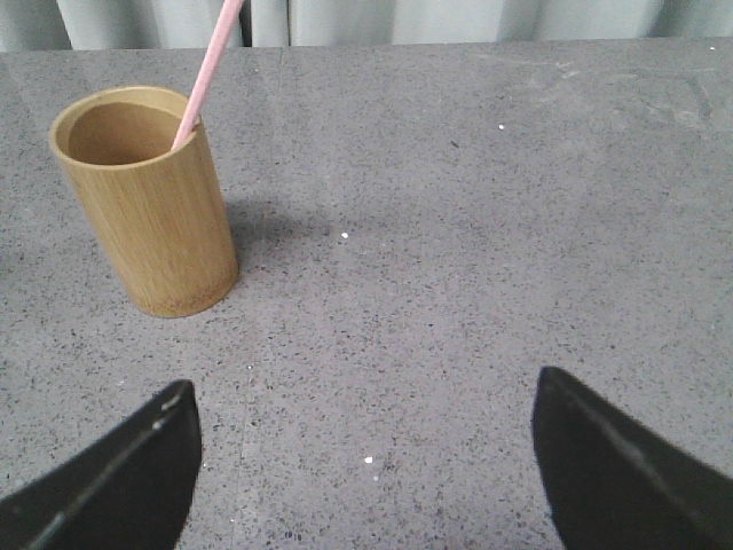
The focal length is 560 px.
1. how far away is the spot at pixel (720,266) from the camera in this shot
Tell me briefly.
It's roughly 16.4 in from the lens.
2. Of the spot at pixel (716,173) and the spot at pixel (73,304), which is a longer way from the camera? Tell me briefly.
Farther: the spot at pixel (716,173)
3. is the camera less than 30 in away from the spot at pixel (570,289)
yes
